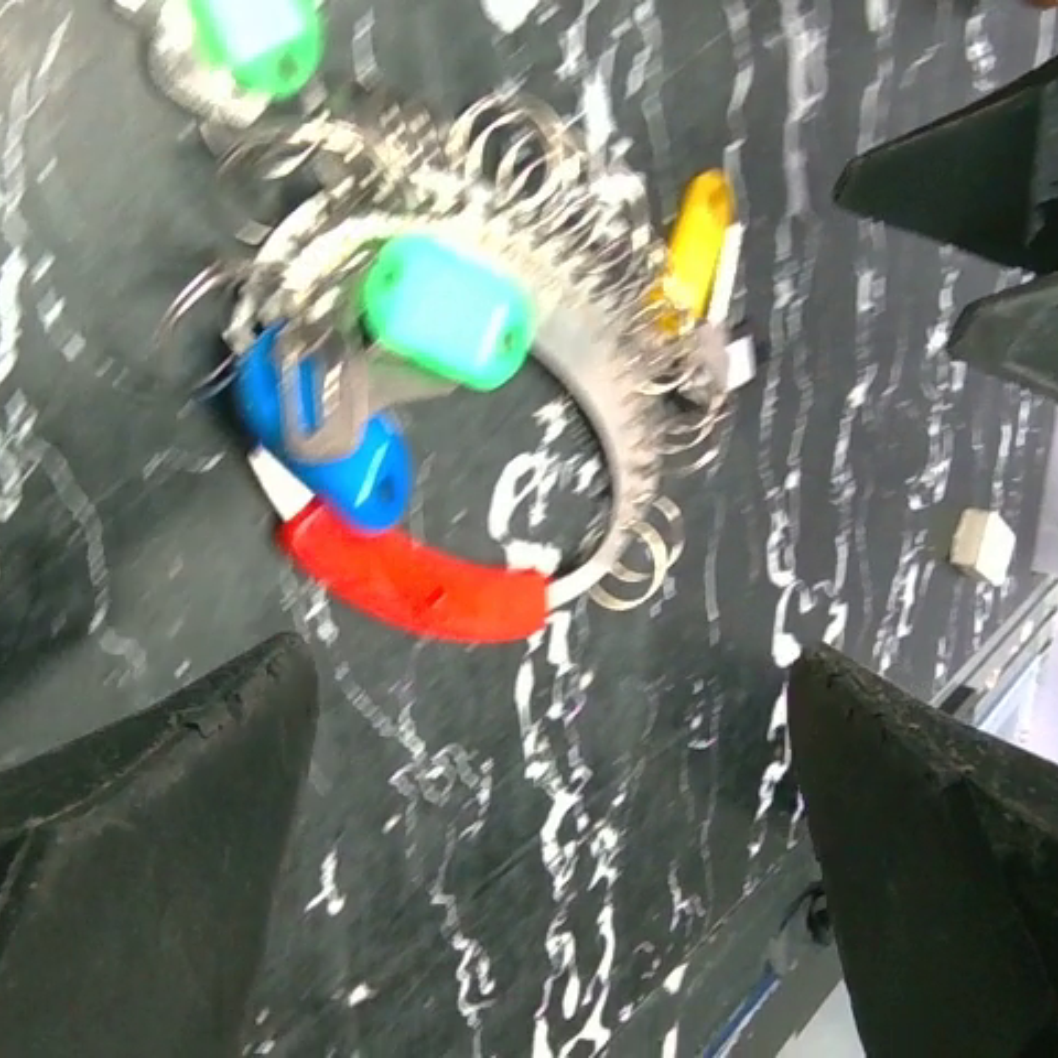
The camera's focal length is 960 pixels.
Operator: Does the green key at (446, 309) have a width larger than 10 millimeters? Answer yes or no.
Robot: yes
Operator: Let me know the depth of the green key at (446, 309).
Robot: around 184 millimeters
